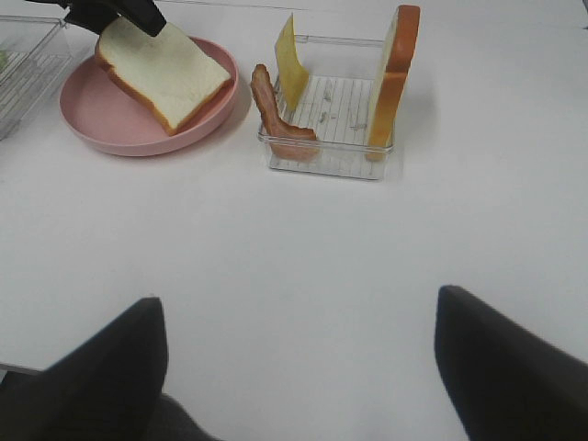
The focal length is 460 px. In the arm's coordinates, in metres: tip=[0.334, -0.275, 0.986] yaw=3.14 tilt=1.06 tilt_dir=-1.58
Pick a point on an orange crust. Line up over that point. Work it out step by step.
Orange crust: pixel (405, 40)
Spot straight below the gripper: below the image
Gap right in the image ≈ 0.103 m
Gap up in the image ≈ 0.312 m
Image right, in the arm's axes = (cos(yaw), sin(yaw)) = (cos(3.14), sin(3.14)) = (-1.000, 0.002)
Image up, in the arm's axes = (-sin(yaw), cos(yaw)) = (-0.002, -1.000)
Move = gap right · image right + gap up · image up = 0.103 · (-1.000, 0.002) + 0.312 · (-0.002, -1.000) = (-0.104, -0.312) m
Goal = tip + move = (0.334, -0.275) + (-0.104, -0.312) = (0.230, -0.587) m
Length of the move = √((-0.104)² + (-0.312)²) = 0.329 m
Already lined up (within 0.02 m)? 0.329 ≥ 0.02, so no
